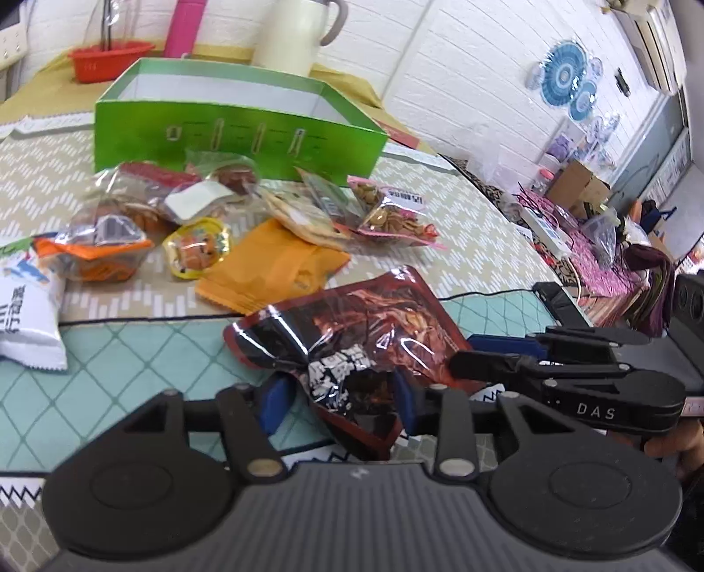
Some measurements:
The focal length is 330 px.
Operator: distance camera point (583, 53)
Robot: Around 31.7 in
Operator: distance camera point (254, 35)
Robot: Around 20.8 in
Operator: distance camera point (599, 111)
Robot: Around 43.4 in
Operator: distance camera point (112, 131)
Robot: Around 7.0 in
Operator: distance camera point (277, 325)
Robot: Around 6.1 in
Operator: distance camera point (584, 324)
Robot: Around 13.9 in
